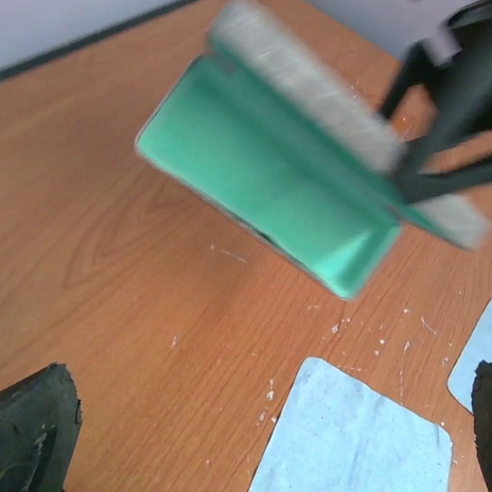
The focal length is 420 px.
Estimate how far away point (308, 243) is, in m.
0.250
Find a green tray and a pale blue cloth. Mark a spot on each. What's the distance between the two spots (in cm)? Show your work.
Green tray: at (222, 134), depth: about 22.1 cm
Pale blue cloth: at (341, 438), depth: about 29.9 cm
Offset across the image: about 21.5 cm
Depth offset = 29.9 - 22.1 = 7.8 cm
Straight-line distance = sqrt(offset across the image^2 + depth offset^2) = sqrt(21.5^2 + 7.8^2) = 22.9 cm
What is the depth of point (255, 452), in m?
0.276
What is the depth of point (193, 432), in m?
0.272
